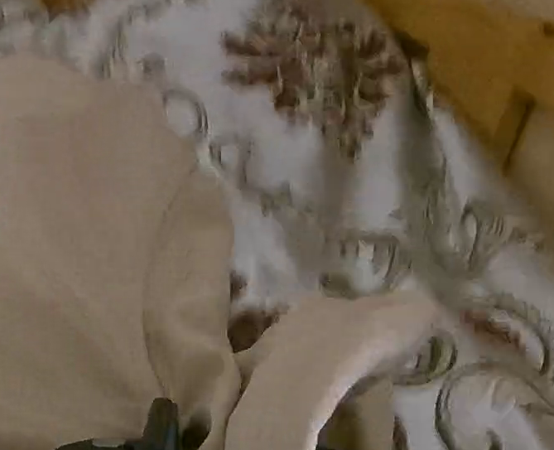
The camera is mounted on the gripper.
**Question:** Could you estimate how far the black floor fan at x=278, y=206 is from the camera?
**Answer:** I can't spot any black floor fan.

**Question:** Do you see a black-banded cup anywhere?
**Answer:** No.

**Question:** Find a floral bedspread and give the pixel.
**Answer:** x=361, y=165

